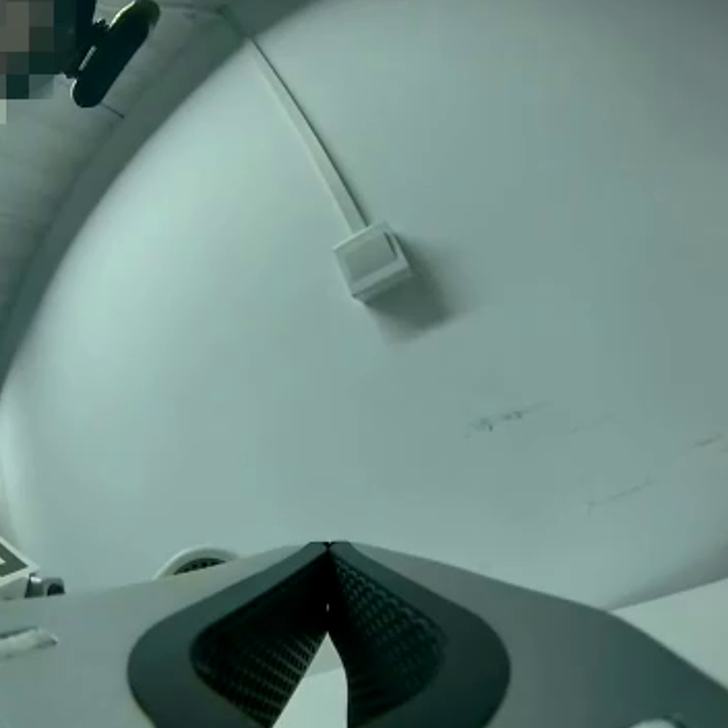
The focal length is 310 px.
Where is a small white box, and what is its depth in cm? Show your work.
Location: (371, 261)
Opposite edges: (344, 276), (400, 248)
Size in pixels = √((400 − 344)² + (276 − 248)²) = 63 px
Real size ≈ 8.0 cm
Distance from the camera = focal length × real size / size in pixels = 310 × 8.0 / 63 = 39.4 cm
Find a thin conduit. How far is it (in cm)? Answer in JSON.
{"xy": [300, 123], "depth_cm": 47.0}
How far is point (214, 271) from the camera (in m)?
0.56
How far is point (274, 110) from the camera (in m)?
0.50
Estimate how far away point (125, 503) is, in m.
0.73
